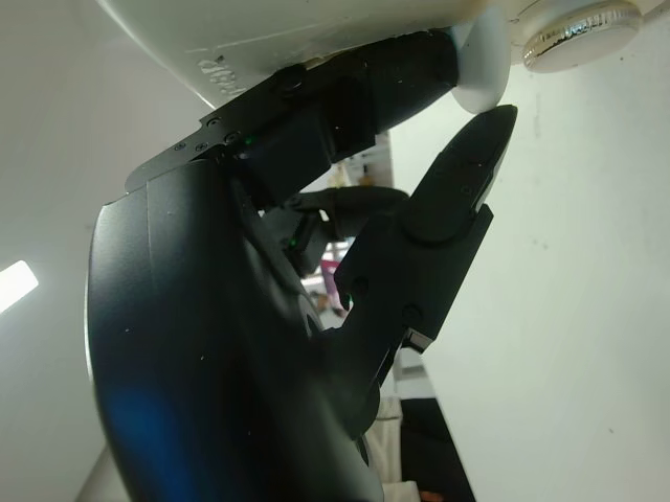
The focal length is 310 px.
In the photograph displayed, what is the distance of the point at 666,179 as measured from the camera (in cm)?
9.3
